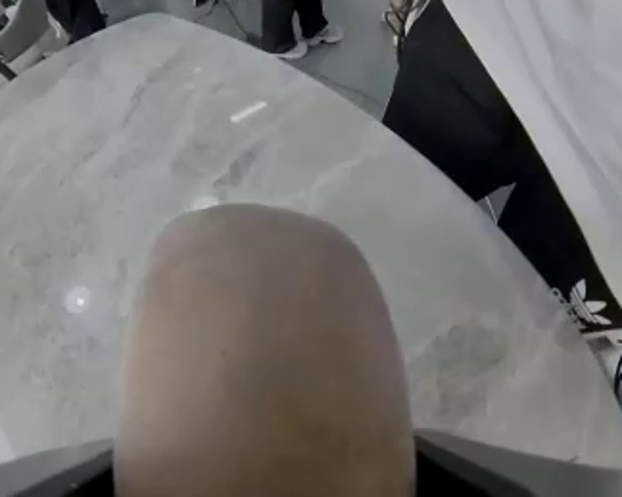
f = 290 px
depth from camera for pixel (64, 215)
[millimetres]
~176 millimetres
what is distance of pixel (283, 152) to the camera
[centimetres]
~21.6 centimetres
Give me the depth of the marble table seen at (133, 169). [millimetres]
~198 millimetres
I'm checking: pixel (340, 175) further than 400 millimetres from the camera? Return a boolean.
false
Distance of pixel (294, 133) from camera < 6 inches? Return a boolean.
false
